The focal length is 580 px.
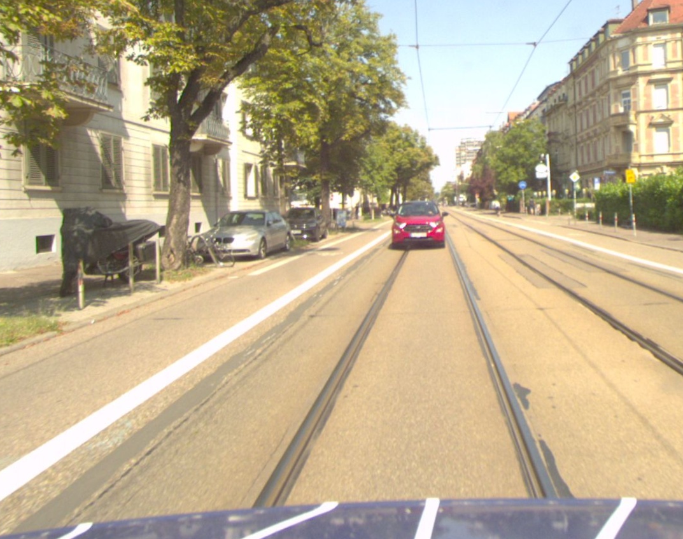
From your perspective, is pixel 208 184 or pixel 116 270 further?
pixel 208 184

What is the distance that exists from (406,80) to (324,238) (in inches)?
360

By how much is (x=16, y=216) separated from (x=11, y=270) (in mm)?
1300

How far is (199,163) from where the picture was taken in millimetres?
25847

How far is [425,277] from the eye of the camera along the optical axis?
1249cm

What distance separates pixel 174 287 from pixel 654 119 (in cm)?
4465

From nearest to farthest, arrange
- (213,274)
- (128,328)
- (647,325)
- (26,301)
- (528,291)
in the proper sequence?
1. (647,325)
2. (128,328)
3. (528,291)
4. (26,301)
5. (213,274)

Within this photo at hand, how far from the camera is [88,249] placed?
36.1 ft

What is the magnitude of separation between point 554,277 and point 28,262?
502 inches

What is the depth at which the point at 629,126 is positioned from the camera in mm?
44741

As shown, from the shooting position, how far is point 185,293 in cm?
1210

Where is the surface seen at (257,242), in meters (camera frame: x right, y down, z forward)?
(-2.20, -0.80, 16.94)

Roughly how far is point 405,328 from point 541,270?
22.8ft

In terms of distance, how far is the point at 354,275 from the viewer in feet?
43.4

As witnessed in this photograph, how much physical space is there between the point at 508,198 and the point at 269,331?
229 feet

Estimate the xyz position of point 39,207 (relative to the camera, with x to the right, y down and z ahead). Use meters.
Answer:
(-7.52, -1.68, 16.20)

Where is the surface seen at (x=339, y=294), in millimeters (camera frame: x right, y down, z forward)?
(63, 426, 10721)

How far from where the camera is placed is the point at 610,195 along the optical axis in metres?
30.5

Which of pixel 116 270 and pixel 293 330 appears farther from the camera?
pixel 116 270

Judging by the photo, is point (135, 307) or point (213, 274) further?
point (213, 274)

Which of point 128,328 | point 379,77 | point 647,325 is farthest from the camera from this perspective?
point 379,77

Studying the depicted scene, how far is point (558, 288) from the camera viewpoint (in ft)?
34.6

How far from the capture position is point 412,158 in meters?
72.0
